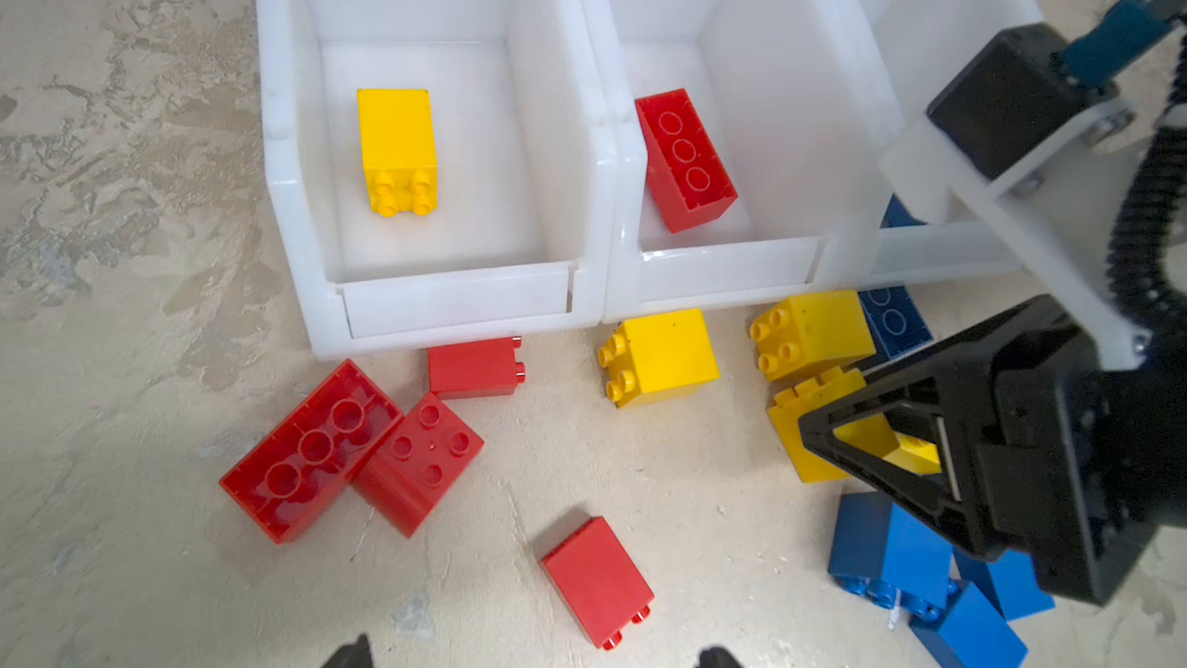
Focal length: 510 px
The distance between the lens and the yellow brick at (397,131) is 0.22 m.
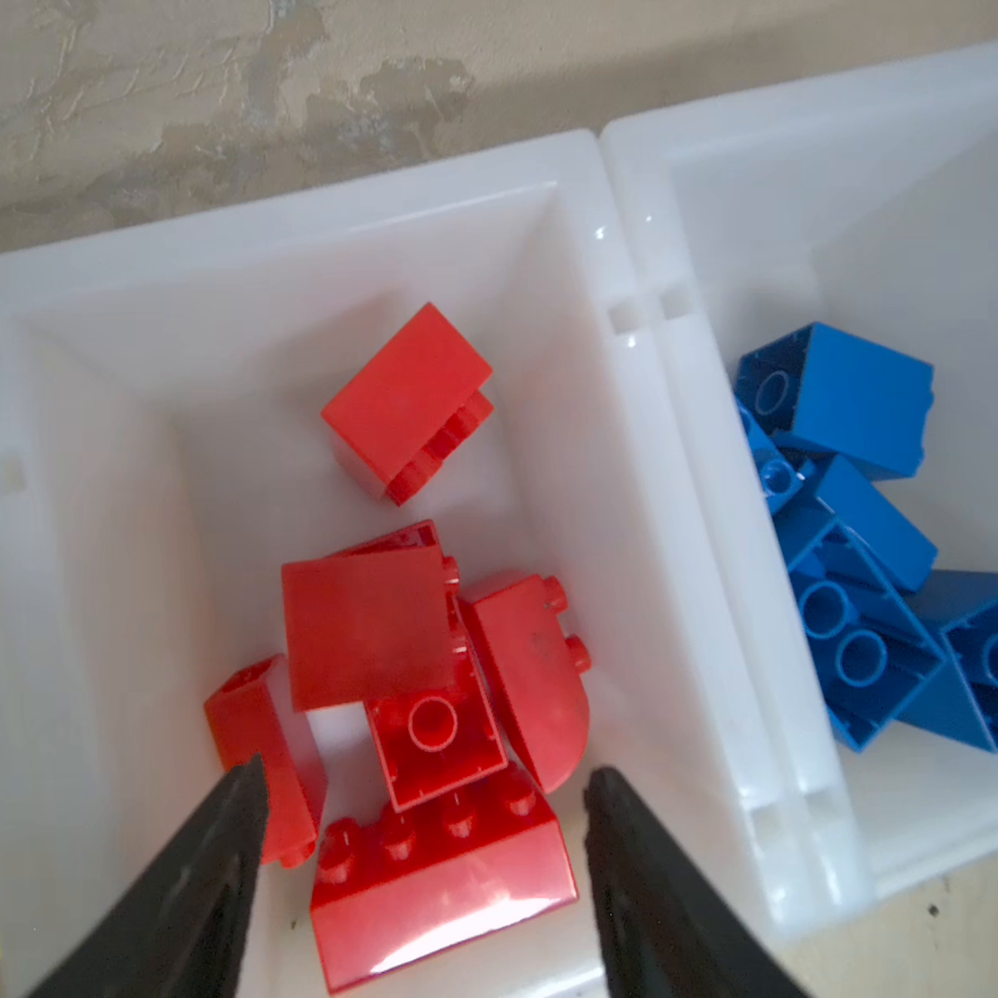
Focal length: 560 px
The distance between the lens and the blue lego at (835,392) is 0.15 m.
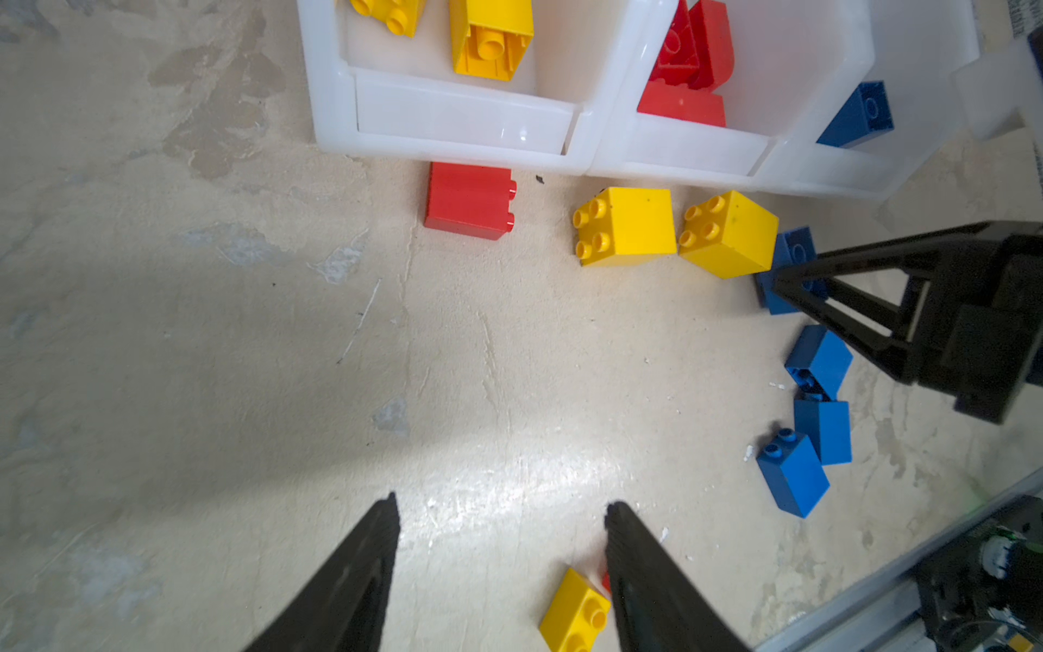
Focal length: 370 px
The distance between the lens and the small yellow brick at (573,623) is 0.17 m.
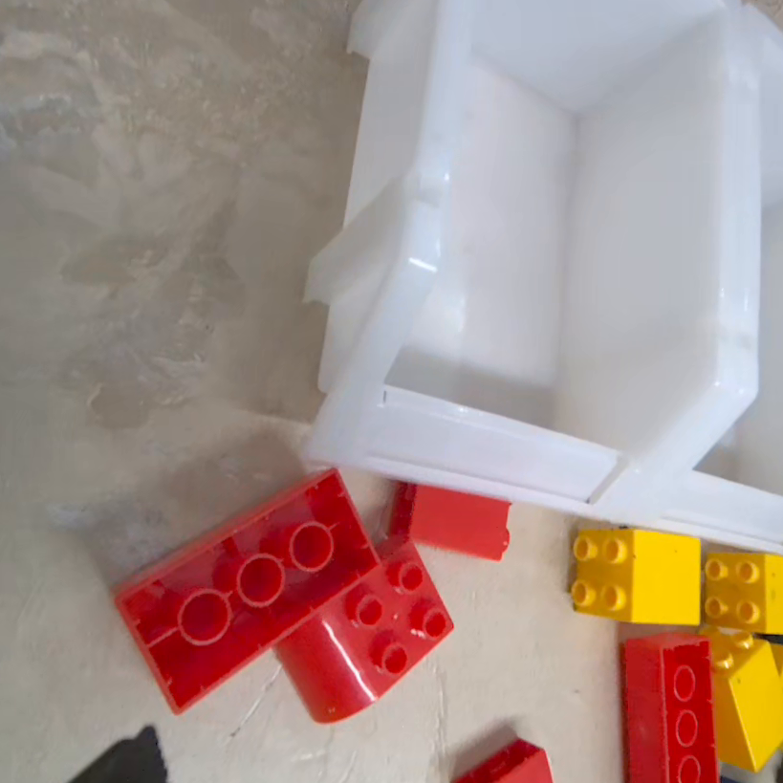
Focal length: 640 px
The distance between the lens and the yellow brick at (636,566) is 0.23 m.
